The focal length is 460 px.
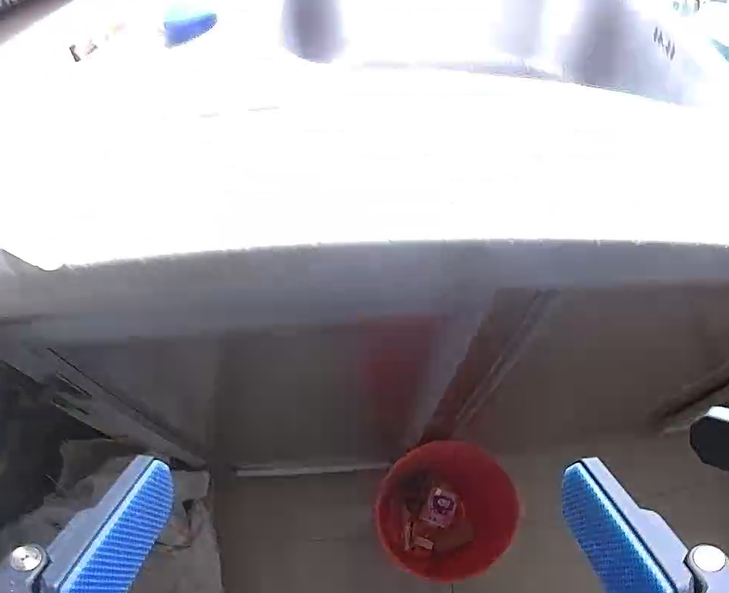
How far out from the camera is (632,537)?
6.9 centimetres

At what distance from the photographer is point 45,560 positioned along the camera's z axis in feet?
0.193

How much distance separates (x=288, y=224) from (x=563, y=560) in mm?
849

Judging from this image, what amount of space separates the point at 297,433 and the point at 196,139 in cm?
45.6

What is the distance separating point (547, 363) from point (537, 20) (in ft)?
1.460

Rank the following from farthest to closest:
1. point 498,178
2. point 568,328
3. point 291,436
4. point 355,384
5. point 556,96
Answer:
point 291,436 > point 355,384 > point 568,328 > point 556,96 > point 498,178

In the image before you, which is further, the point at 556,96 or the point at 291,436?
the point at 291,436

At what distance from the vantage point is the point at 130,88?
221 millimetres

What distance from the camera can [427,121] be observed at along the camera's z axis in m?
0.191

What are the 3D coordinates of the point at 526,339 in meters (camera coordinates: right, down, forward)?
(0.129, 0.033, 0.349)

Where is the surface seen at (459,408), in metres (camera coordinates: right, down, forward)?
(0.110, 0.128, 0.510)

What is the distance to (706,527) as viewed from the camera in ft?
2.293

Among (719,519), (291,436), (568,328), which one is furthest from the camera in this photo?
(719,519)

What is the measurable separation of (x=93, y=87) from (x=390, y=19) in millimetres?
414

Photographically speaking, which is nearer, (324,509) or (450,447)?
(450,447)

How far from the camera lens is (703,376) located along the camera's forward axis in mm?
512

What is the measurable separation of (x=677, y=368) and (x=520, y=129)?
0.452 m

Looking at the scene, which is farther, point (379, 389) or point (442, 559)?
point (442, 559)

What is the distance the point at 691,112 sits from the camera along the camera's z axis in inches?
8.31

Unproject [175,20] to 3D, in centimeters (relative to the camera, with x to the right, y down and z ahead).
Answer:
(-13.3, -19.9, 26.6)

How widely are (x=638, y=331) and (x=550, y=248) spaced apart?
25.5cm

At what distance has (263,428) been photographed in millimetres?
547

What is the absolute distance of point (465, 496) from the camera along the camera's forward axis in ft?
2.366
